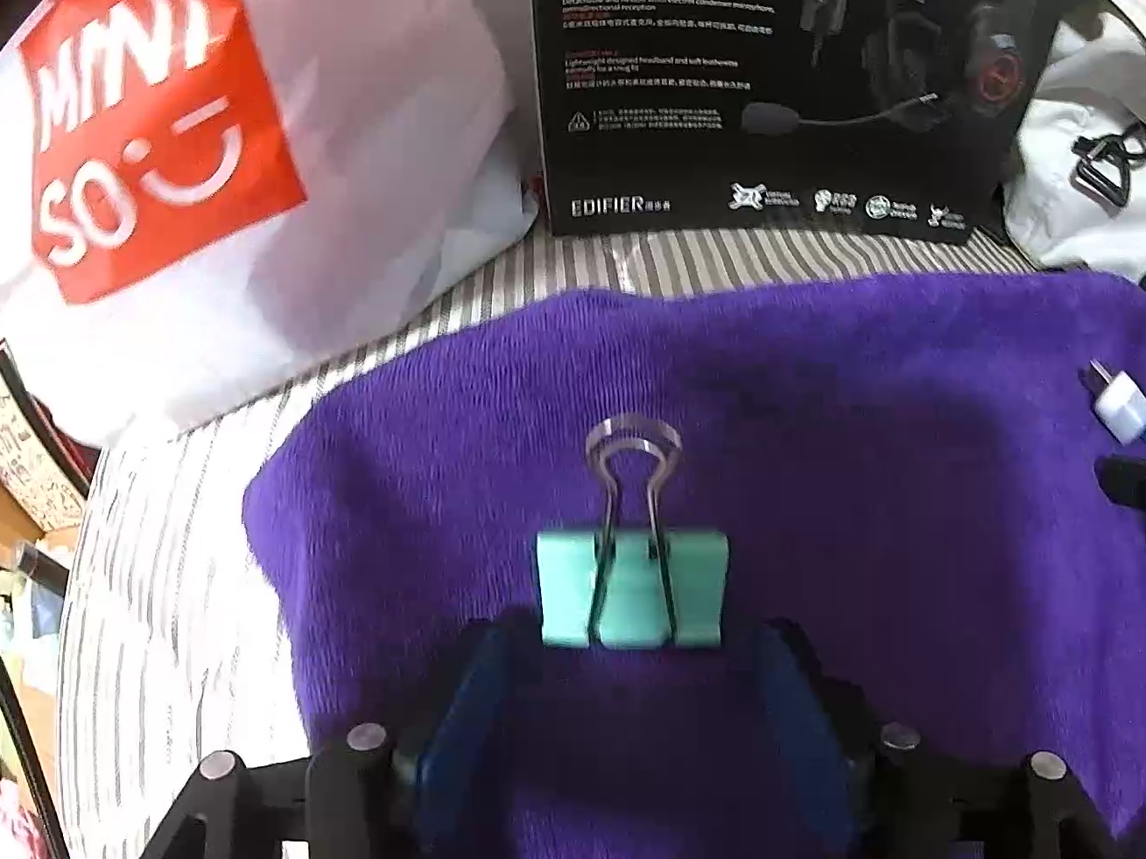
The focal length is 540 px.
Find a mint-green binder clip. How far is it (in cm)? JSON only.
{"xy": [614, 588], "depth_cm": 11.5}
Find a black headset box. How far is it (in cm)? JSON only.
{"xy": [833, 59], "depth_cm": 13.6}
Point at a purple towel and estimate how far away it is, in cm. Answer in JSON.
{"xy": [891, 445], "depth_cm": 15.0}
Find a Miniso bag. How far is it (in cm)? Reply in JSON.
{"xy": [235, 153], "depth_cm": 7.3}
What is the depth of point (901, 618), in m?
0.126
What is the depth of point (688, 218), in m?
0.201
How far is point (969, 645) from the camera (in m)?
0.122
